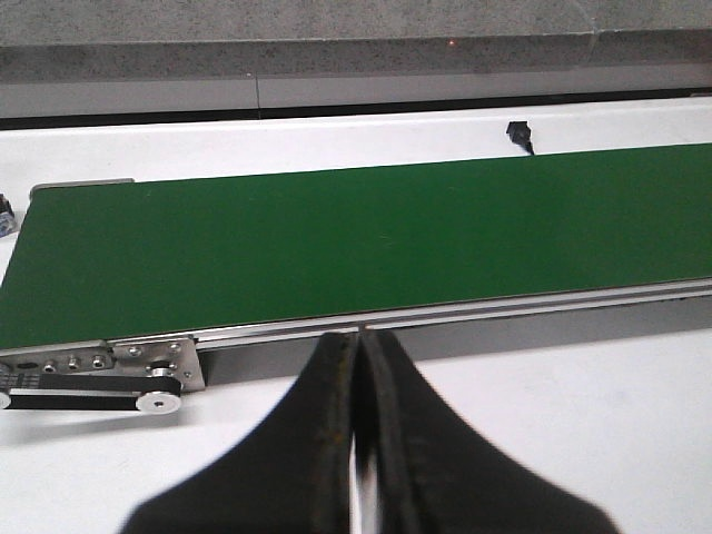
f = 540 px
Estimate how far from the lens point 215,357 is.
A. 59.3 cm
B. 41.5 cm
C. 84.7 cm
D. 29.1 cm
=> B. 41.5 cm
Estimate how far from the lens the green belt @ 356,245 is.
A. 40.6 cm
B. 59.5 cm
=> A. 40.6 cm
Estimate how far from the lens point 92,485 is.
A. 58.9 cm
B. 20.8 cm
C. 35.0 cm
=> C. 35.0 cm
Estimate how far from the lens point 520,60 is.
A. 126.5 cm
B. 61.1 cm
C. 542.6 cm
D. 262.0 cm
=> B. 61.1 cm
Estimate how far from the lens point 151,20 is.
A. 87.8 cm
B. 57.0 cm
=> B. 57.0 cm
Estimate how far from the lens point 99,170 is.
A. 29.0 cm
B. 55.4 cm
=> B. 55.4 cm
